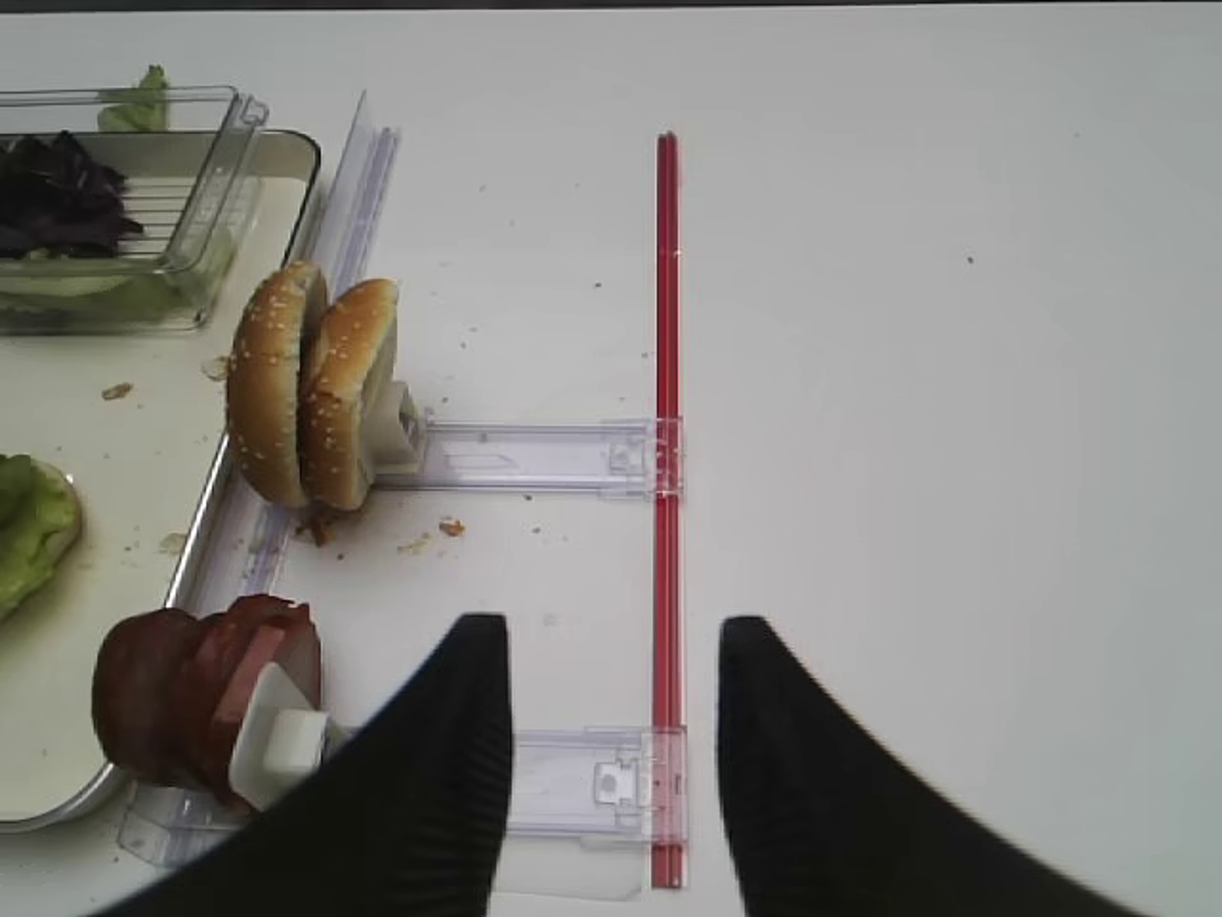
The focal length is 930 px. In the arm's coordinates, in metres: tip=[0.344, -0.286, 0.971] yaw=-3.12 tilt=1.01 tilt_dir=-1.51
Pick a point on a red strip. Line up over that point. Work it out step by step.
Red strip: at (665, 383)
Going straight down, the gripper lands at: (657, 911)
Error right in the picture ≈ 0.010 m
Error up in the picture ≈ 0.215 m
Picture right, in the arm's axes = (cos(yaw), sin(yaw)) = (cos(-3.12), sin(-3.12)) = (-1.000, -0.022)
Picture up, in the arm's axes = (-sin(yaw), cos(yaw)) = (0.022, -1.000)
Move = error right × picture right + error up × picture up = 0.010 × (-1.000, -0.022) + 0.215 × (0.022, -1.000) = (-0.005, -0.215) m
Goal = tip + move = (0.344, -0.286) + (-0.005, -0.215) = (0.339, -0.501) m
Length of the move = √((-0.005)² + (-0.215)²) = 0.215 m
Lined up to begin with (within 0.02 m)? 0.215 ≥ 0.02, so no
